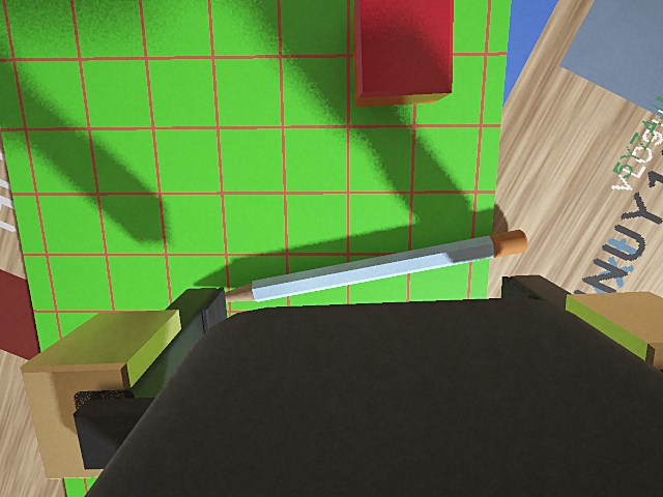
1. Which one's further back, the pencil at pixel <381, 267> or the block at pixel <402, 51>?
The pencil.
2. I need the actual distance from the pencil at pixel <381, 267> to the block at pixel <402, 51>, not the on-screen one.
8.1 centimetres.
3. Say how far the surface at <290, 50> is from the surface at <508, 101>.
9.0 centimetres.
4. What is the distance between the camera and the surface at <508, 101>?
16.6 centimetres.
5. Tell me the distance from the viewpoint to the surface at <618, 174>.
17.1 centimetres.
6. More than 7 centimetres between the camera and the surface at <290, 50>? Write 1 for yes and 0 for no.
1
7. Checking: how far is the surface at <286, 301> from my camera right now?
18.4 centimetres.
